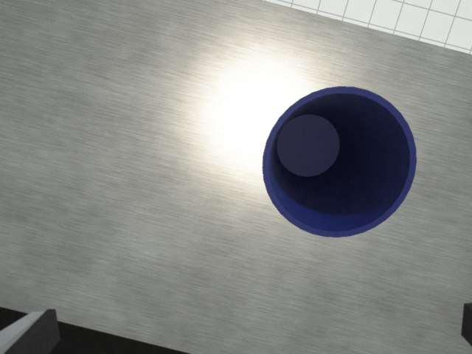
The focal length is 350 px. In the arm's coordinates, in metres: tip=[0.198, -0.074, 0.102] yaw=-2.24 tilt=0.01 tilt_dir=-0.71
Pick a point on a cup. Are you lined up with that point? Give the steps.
Cup: pixel (339, 161)
Where the gripper would land: (250, 180)
Offset right in the image ≈ 0.061 m
Offset up in the image ≈ 0.014 m
Image right, in the arm's axes = (cos(yaw), sin(yaw)) = (cos(-2.24), sin(-2.24)) = (-0.620, -0.784)
Image up, in the arm's axes = (-sin(yaw), cos(yaw)) = (0.784, -0.620)
Move = offset right * image right + offset up * image up = 0.061 * (-0.620, -0.784) + 0.014 * (0.784, -0.620) = (-0.027, -0.057) m
New position = tip + move = (0.198, -0.074) + (-0.027, -0.057) = (0.171, -0.131) m
Length of the move = sqrt((-0.027)^2 + (-0.057)^2) = 0.063 m
Lined up (within 0.02 m)? 0.063 >= 0.02, so no
